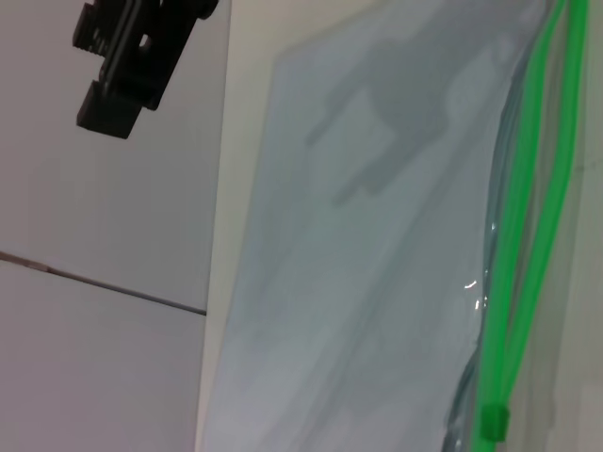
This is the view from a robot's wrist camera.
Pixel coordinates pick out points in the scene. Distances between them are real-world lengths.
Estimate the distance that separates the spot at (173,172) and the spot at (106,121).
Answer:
~282 millimeters
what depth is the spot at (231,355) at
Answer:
~376 millimeters
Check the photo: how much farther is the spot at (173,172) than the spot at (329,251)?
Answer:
~103 millimeters
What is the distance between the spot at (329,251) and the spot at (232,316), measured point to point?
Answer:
~94 millimeters
